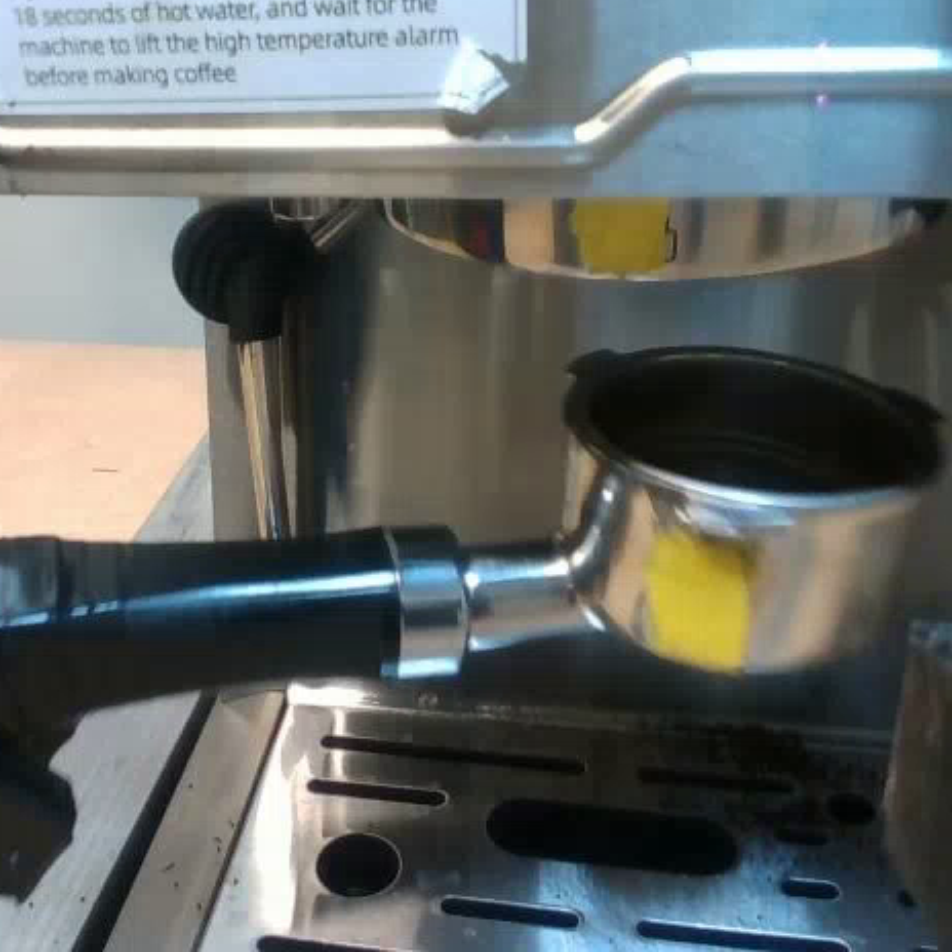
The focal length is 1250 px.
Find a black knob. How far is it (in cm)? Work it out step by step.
Pixel: (234, 263)
Edge pixels: (184, 229), (293, 294)
Size in pixels = sqrt((293 - 184)^2 + (294 - 229)^2) = 127 px
Actual size: about 2.8 cm
Depth = focal length * actual size / size in pixels = 1250 * 2.8 / 127 = 27.6 cm
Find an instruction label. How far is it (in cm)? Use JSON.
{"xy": [224, 29], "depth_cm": 14.9}
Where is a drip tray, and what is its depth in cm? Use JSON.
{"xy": [552, 829], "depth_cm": 29.5}
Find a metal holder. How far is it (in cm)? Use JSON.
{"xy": [749, 532], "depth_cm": 18.9}
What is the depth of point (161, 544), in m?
0.214
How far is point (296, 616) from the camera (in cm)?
20.7
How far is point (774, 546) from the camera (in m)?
0.189
